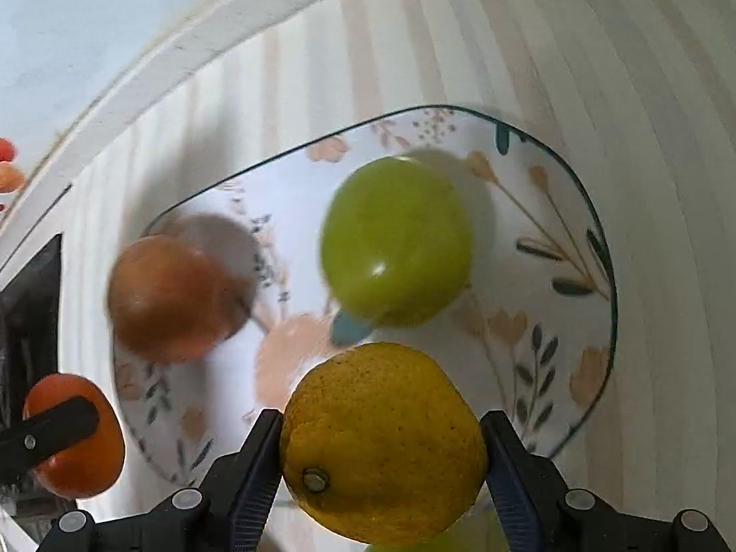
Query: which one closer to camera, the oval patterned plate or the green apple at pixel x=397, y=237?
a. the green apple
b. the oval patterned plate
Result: a
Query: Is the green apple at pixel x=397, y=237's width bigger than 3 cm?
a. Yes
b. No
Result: a
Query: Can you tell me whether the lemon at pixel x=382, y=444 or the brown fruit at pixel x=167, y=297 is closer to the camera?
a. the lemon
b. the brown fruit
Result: a
